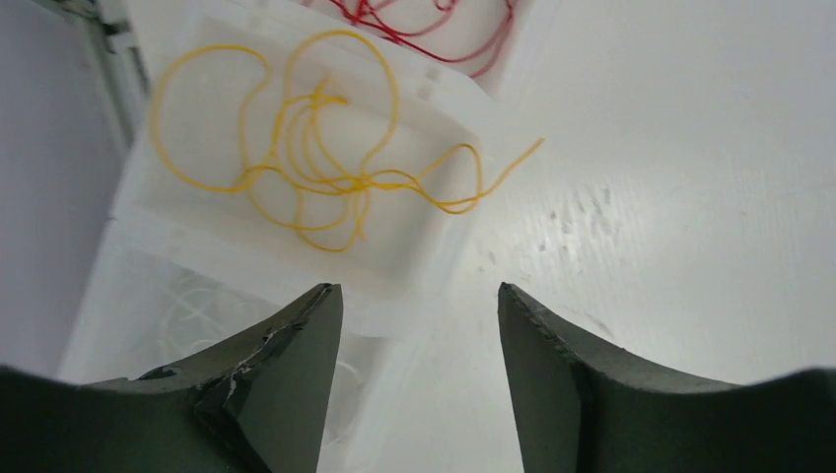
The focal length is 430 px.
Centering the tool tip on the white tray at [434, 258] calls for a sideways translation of 7 mm right.
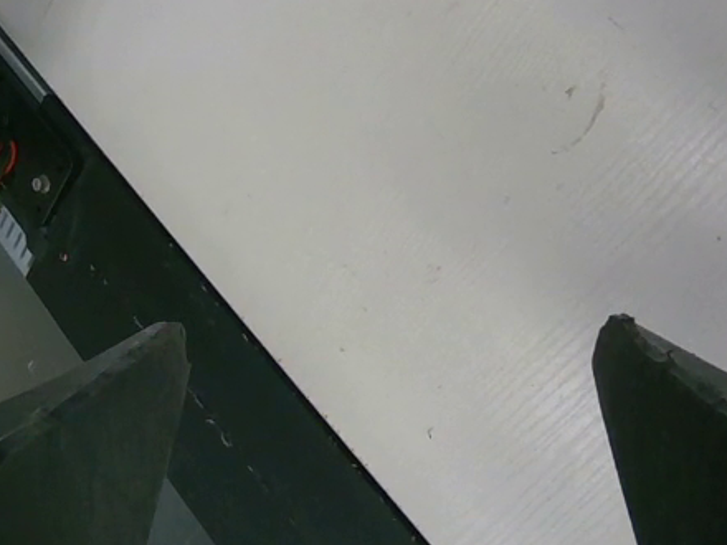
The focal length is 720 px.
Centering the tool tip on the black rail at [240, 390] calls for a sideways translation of 98 mm left.
